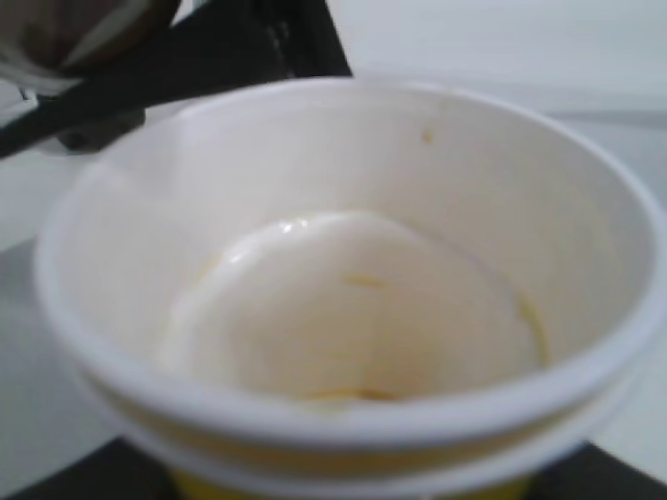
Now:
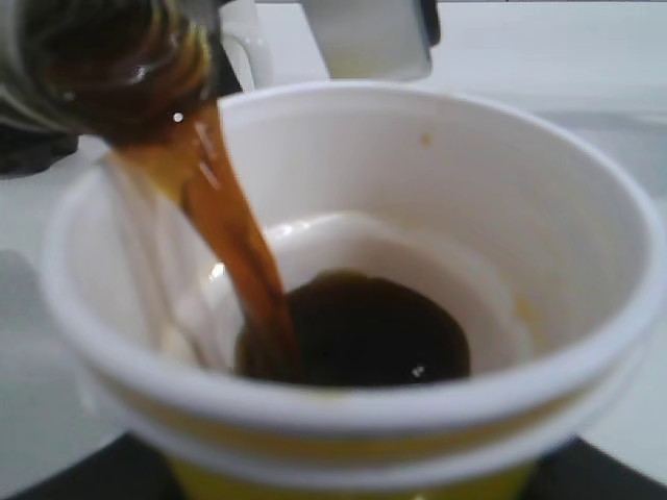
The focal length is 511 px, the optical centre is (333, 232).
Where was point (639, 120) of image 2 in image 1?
out of view
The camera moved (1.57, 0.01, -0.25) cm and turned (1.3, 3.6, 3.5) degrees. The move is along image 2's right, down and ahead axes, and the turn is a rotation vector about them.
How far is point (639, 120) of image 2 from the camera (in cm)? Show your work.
Same point in image 1: out of view, so can't triangulate
Depth by eye ≈ 31.3 cm
